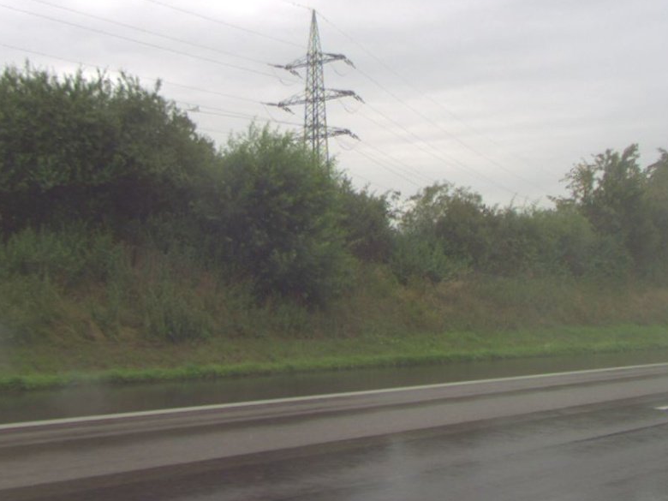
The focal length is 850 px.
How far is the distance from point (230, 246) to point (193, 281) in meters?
2.19

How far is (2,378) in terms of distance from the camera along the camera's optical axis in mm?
13121

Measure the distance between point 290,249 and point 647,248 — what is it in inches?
1015

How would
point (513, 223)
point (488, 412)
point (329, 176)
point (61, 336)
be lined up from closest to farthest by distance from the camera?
point (488, 412)
point (61, 336)
point (329, 176)
point (513, 223)

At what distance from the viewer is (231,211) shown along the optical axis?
2329 cm

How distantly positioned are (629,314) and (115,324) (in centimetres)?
2308

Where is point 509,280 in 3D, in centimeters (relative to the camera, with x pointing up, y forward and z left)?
(-107, 3140, -624)

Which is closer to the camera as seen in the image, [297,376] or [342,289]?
[297,376]

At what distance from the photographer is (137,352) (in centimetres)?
1807

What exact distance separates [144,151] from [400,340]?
28.4 ft

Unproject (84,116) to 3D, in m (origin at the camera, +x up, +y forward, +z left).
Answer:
(3.25, 21.00, 6.29)

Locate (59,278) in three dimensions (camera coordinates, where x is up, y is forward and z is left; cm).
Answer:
(-63, 1958, 650)

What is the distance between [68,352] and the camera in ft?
55.9

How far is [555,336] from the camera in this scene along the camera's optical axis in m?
29.3

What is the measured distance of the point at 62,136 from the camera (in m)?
21.1

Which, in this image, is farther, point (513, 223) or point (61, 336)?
point (513, 223)

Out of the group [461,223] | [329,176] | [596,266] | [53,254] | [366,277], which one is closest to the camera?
[53,254]

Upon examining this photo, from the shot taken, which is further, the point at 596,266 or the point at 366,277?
the point at 596,266

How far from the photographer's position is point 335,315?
77.5 feet

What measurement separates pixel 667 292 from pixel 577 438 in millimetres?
34138

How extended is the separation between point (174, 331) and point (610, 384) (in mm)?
9289

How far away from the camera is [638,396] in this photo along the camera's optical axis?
13161 mm

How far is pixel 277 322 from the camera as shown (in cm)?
2169
